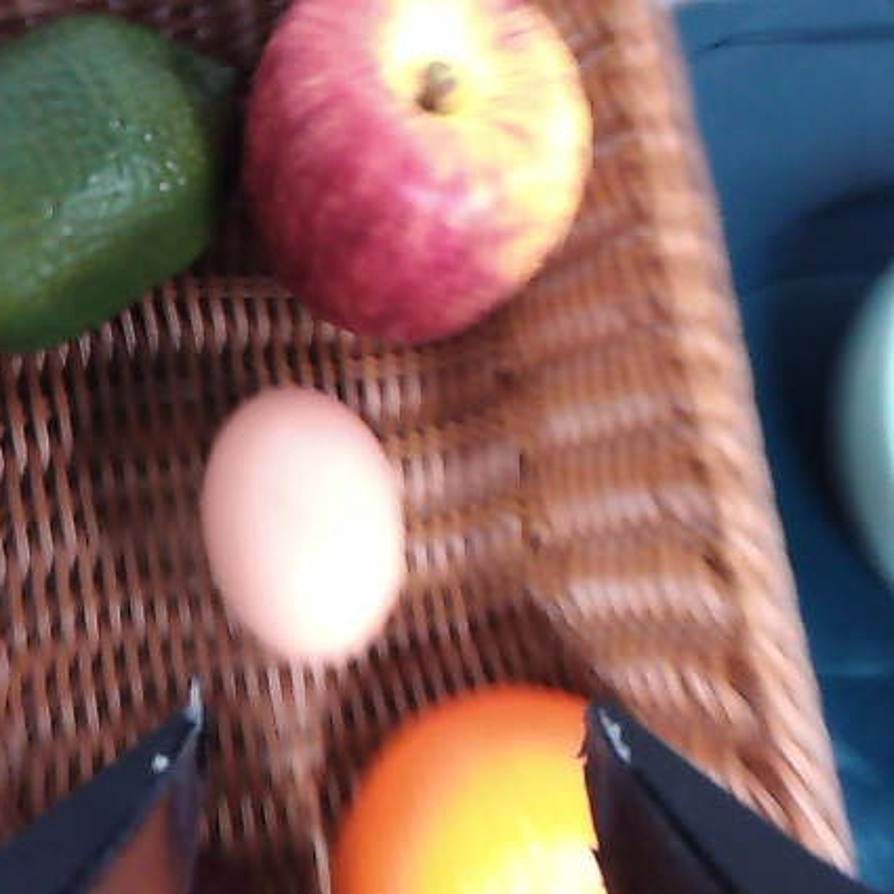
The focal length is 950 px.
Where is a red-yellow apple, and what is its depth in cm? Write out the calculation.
Pixel: (417, 163)
Opposite edges: (247, 171), (585, 171)
Span in the image = 585 − 247 = 338 px
Physical span ≈ 6.7 cm
Distance = focal length × physical span ÷ span in the image = 950 × 6.7 ÷ 338 = 18.8 cm
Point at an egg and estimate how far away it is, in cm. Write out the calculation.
Pixel: (301, 495)
Opposite edges: (302, 390), (302, 659)
Span in the image = 659 − 390 = 269 px
Physical span ≈ 5.8 cm
Distance = focal length × physical span ÷ span in the image = 950 × 5.8 ÷ 269 = 20.5 cm
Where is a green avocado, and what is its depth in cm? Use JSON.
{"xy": [53, 179], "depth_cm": 17.7}
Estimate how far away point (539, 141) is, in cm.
18.2
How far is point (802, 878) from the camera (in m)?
0.084
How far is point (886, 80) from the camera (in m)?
0.290
